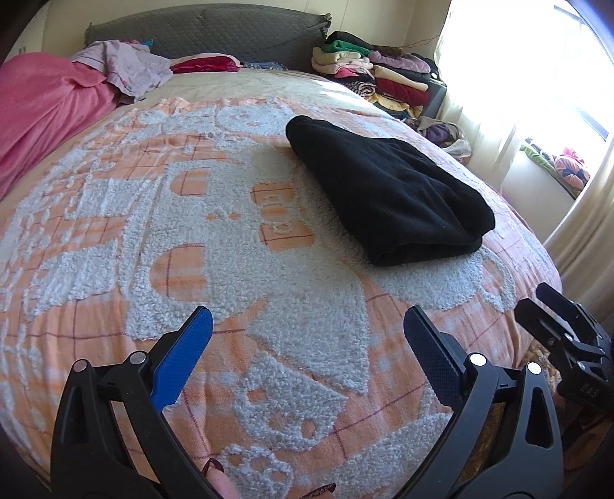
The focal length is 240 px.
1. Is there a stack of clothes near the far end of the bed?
Yes, a stack of clothes is visible near the far end of the bed.
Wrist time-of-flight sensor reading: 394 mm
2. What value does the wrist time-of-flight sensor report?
The wrist time-of-flight sensor reports 394 mm.
3. depth from camera for the black garment near [388, 192]
Use centimetres.
about 18.5 centimetres
4. Who is nearer to the camera, pixel [438, 283] or pixel [145, 111]?
pixel [438, 283]
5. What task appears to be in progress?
Folding clothes on a bed.
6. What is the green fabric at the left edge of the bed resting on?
The large fabric at the left edge is pink rather than green, and it is resting on the bed.
